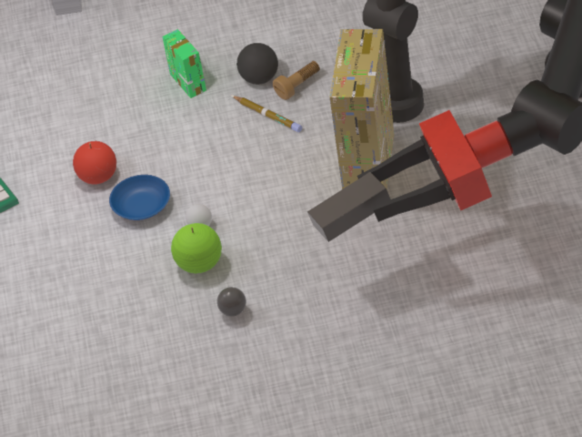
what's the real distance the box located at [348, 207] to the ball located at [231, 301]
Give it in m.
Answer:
0.22 metres
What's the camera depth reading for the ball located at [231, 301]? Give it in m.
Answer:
3.05 metres
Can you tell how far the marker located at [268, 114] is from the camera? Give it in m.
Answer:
3.34 metres
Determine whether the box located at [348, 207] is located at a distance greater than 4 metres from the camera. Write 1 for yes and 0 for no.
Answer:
0
